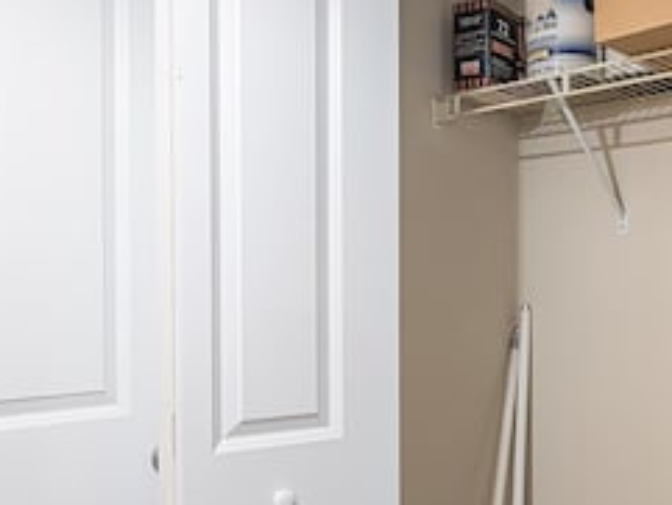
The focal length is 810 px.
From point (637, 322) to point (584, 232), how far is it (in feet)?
0.89

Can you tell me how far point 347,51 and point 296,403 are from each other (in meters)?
0.62

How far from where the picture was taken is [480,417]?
79.9 inches

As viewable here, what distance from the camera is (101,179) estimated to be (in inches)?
62.3

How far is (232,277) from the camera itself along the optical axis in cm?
136

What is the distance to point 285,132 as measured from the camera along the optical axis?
1.42 m

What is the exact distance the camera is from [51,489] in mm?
1490

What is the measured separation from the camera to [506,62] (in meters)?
1.96

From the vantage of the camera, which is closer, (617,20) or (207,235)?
(207,235)

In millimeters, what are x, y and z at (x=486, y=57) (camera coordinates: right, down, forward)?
(368, -462, 1922)

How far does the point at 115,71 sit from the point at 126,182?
8.0 inches

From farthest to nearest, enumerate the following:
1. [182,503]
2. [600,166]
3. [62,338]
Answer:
[600,166] → [62,338] → [182,503]

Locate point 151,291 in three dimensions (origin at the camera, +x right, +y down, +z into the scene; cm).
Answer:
(-33, 8, 163)

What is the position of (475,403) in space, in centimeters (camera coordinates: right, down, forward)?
(36, 39, 202)

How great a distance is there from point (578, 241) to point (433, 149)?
1.44 ft

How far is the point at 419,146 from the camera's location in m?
1.94

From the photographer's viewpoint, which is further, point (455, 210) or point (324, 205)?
point (455, 210)

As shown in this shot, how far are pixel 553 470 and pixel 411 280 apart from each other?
64 centimetres

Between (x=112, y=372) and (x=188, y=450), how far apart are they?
1.13 ft

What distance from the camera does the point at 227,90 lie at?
1.37m

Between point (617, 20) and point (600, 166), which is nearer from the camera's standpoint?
point (617, 20)

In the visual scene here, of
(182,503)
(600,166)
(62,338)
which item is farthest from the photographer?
(600,166)

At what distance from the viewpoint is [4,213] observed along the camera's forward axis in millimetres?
1471
